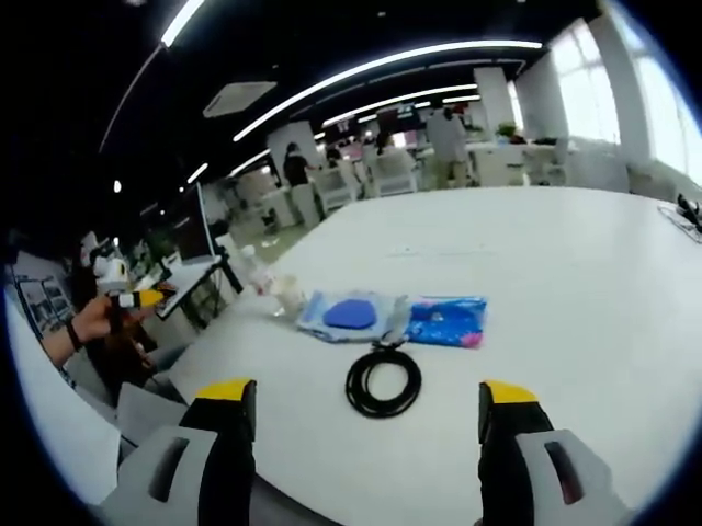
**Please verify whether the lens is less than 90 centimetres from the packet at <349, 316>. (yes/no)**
yes

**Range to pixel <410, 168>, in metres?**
2.501 metres

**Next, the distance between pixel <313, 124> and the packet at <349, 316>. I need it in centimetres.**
502.8 centimetres

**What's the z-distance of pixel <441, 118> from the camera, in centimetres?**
217.2 centimetres

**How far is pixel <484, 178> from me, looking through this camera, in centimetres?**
266.6 centimetres

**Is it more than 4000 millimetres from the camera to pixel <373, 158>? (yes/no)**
no

